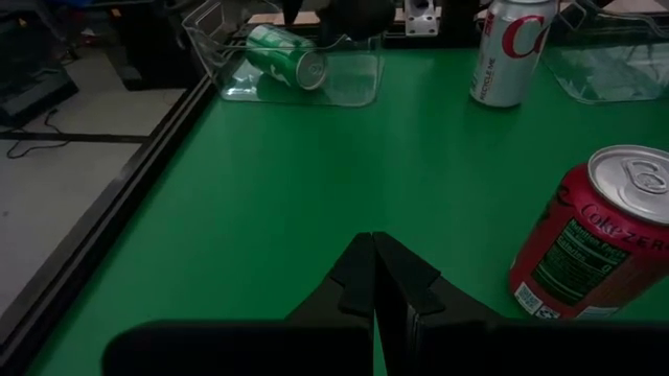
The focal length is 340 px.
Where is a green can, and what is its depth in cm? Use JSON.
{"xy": [282, 53], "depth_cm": 43.8}
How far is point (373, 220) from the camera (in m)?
0.322
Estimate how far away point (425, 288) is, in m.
0.068
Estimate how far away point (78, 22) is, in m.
2.784
